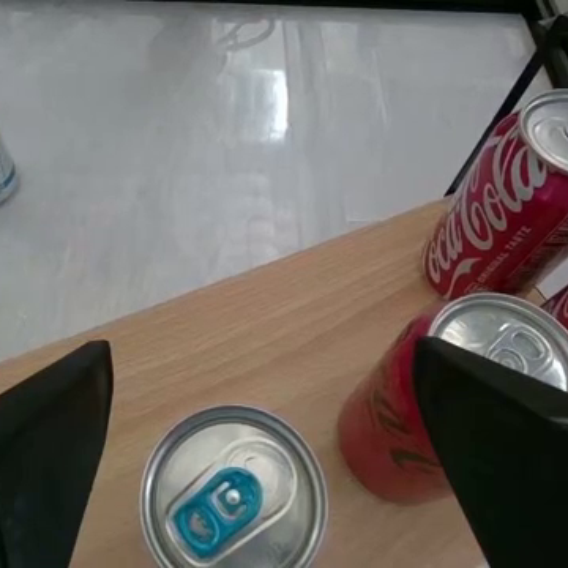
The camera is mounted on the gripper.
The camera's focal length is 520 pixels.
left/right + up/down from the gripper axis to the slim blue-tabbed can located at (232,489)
Go 0.005 metres to the left and 0.048 metres down.

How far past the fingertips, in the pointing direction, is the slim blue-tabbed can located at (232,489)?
0.017 metres more.

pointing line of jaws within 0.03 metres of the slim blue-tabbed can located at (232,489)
no

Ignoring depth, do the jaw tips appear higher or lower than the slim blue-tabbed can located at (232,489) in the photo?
In the photo, the jaw tips appear higher than the slim blue-tabbed can located at (232,489).

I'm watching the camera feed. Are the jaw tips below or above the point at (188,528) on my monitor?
The jaw tips appear above the point at (188,528) in the image.

